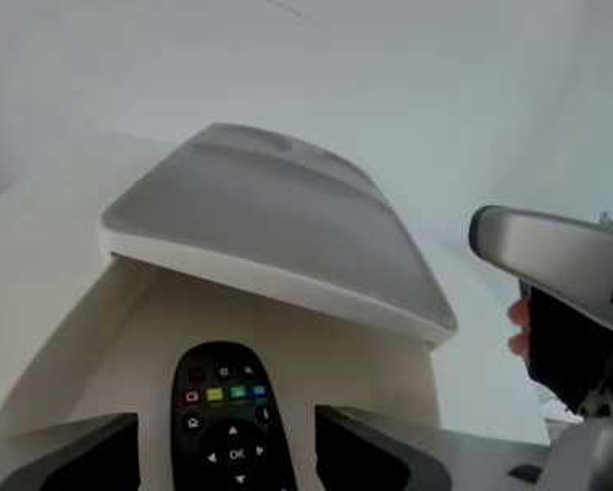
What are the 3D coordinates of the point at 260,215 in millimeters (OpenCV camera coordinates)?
(-22, -15, 121)

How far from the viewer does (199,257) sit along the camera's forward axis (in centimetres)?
8.4

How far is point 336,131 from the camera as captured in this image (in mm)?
413

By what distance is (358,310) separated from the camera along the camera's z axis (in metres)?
0.101

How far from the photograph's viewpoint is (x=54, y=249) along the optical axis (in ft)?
0.453

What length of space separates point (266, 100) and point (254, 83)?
0.114 ft

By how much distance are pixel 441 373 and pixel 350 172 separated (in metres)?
0.224

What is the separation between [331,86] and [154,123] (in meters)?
0.310

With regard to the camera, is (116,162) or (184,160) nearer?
(184,160)

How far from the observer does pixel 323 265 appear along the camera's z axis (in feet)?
0.351

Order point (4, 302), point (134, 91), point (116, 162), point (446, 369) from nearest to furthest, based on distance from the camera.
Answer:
point (4, 302)
point (446, 369)
point (116, 162)
point (134, 91)

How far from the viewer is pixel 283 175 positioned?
0.180 meters

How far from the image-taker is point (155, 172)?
12.4cm

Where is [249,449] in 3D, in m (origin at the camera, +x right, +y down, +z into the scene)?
(-0.019, 0.086, 0.079)

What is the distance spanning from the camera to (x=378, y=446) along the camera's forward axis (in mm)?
60

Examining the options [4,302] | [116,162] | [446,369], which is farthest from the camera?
[116,162]

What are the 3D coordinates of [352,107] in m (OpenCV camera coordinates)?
(0.081, -0.220, 0.392)

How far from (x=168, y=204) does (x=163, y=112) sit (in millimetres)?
396

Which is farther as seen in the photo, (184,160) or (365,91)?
(365,91)

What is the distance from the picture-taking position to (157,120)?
378 mm

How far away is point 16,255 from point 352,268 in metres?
0.260

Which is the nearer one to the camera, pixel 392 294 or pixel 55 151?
pixel 392 294

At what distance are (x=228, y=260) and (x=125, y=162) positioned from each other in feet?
1.129
